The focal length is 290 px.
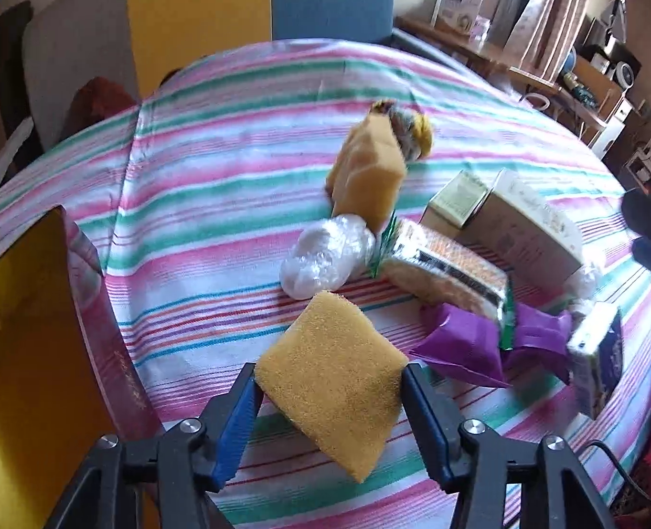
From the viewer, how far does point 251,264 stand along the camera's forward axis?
193mm

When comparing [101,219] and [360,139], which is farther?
[101,219]

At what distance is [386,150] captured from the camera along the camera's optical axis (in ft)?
0.589

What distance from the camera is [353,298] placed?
0.613 ft

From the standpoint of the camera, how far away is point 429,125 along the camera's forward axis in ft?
0.852

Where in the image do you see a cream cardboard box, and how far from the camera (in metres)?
(521, 229), 0.199 metres

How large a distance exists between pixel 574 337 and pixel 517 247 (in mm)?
96

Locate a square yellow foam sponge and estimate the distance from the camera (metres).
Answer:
(332, 381), 0.109 metres

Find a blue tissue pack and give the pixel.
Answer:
(596, 363)

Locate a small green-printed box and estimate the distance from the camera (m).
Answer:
(461,195), 0.216 m

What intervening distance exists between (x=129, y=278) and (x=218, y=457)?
0.564 ft

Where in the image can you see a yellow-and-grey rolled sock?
(411, 131)

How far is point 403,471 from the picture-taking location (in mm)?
127

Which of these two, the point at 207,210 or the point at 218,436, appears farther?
the point at 207,210

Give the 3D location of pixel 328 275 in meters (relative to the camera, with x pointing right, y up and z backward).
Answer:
(0.002, -0.006, -0.167)

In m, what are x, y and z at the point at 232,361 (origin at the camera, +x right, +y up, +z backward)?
(-0.053, -0.054, -0.154)

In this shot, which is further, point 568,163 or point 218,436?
point 568,163

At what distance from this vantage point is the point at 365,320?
0.122 meters

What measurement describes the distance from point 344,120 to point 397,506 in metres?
0.349

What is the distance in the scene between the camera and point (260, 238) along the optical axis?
0.206 meters

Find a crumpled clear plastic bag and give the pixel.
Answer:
(325, 257)

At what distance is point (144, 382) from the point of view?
0.459 feet

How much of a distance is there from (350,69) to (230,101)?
15.5cm
